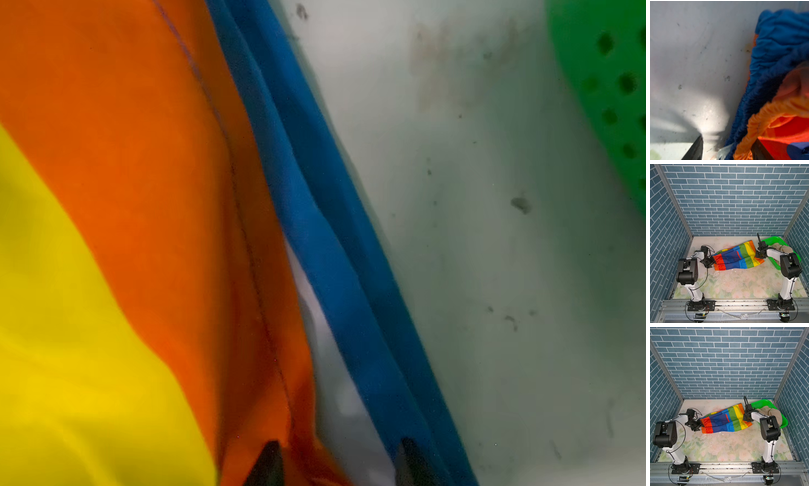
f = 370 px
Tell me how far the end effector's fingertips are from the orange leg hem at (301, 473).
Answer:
approximately 12 millimeters
